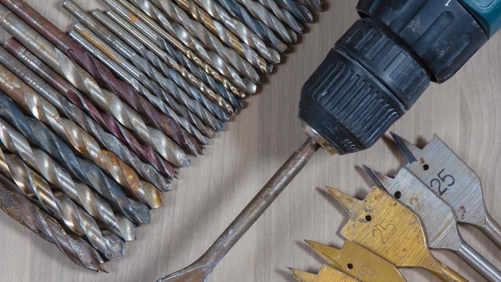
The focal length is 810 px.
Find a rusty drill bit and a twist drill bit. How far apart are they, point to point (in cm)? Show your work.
Rusty drill bit: at (90, 108), depth: about 35.6 cm
Twist drill bit: at (143, 89), depth: about 36.0 cm
Offset in the image plane: about 2.5 cm
Depth offset = 36.0 - 35.6 = 0.4 cm
Distance = sqrt(offset in the image plane^2 + depth offset^2) = sqrt(2.5^2 + 0.4^2) = 2.5 cm
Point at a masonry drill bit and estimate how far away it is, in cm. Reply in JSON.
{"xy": [146, 64], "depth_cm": 36.0}
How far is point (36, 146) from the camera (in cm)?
35.7
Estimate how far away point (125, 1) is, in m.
0.36
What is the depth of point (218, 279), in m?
0.37
